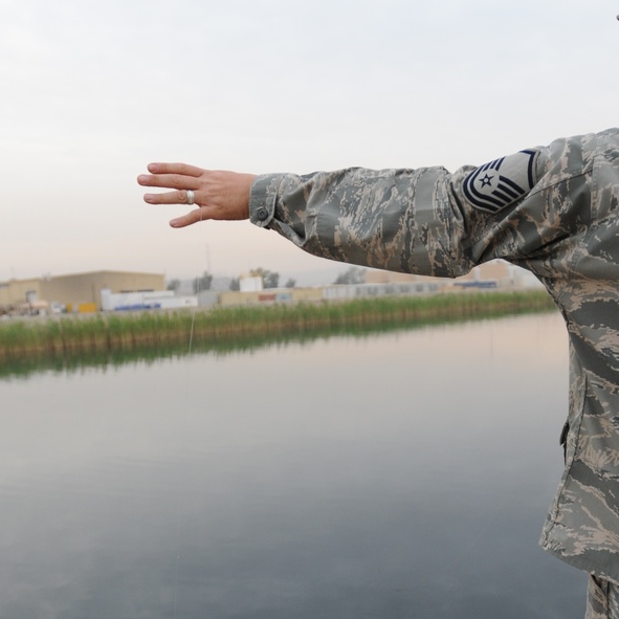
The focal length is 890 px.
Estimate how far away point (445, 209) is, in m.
1.257
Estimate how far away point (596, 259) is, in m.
1.197
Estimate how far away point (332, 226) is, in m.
1.314
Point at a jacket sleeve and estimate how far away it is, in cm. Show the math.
Position in the image: (430, 212)
Edge pixels: (253, 221), (581, 199)
Span in pixels = sqrt((581 - 253)^2 + (221 - 199)^2) = 329 px
True span: about 46.7 cm
Depth = focal length * true span / span in pixels = 890 * 46.7 / 329 = 126.3 cm
